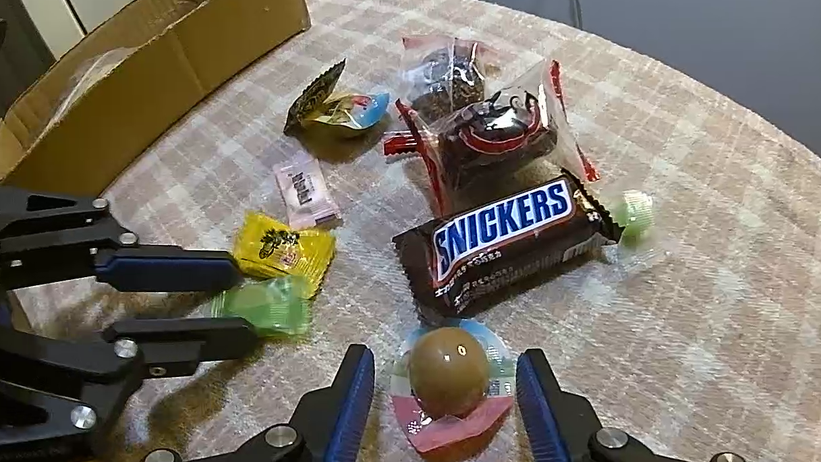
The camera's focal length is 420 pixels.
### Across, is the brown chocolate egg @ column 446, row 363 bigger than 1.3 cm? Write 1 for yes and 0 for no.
1

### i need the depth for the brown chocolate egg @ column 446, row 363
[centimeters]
Approximately 12.3 cm.

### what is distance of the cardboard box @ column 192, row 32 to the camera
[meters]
About 0.195 m from the camera.

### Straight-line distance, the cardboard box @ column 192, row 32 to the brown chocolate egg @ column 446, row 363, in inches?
Looks like 9.5 in.

